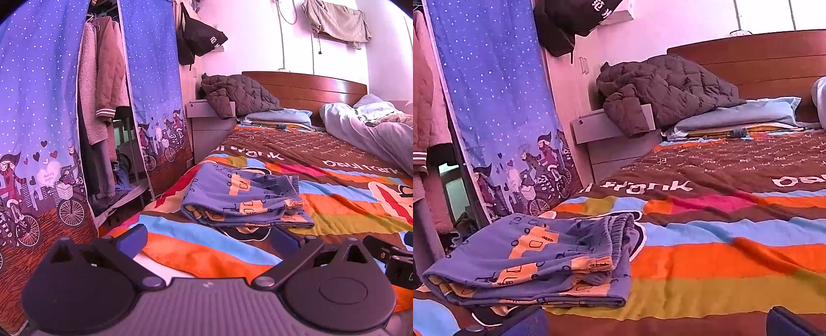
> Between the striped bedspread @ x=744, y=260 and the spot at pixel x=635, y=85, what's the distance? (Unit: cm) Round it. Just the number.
145
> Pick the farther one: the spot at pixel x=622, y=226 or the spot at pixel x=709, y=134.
spot at pixel x=709, y=134
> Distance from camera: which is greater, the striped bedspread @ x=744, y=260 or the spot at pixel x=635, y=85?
spot at pixel x=635, y=85
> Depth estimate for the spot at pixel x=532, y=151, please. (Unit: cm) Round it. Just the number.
128
